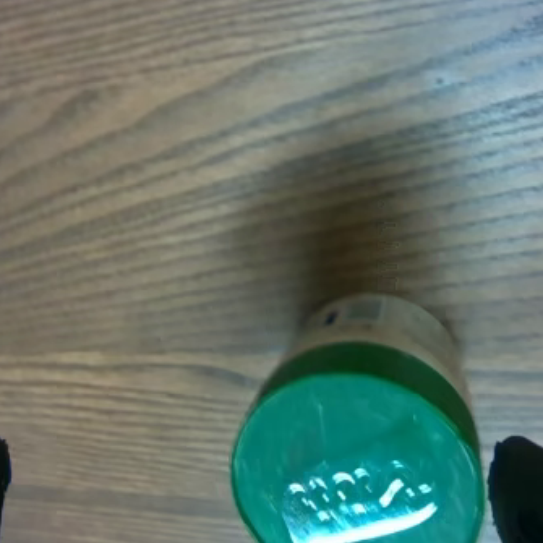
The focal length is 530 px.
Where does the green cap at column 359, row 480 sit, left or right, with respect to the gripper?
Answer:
Right.
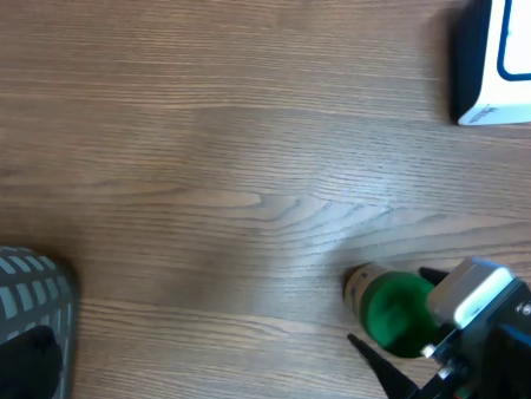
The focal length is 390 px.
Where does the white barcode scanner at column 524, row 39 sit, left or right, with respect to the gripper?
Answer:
Right.
